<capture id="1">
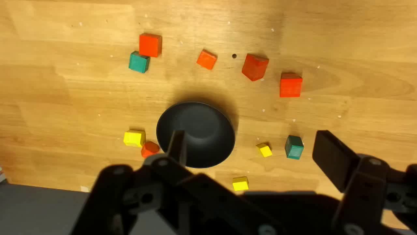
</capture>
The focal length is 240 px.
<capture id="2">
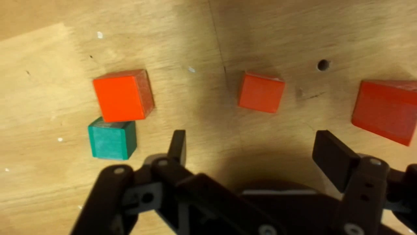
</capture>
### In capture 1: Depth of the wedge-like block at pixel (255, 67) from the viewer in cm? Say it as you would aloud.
Forty-five centimetres

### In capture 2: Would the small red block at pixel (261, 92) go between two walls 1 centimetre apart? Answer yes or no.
No

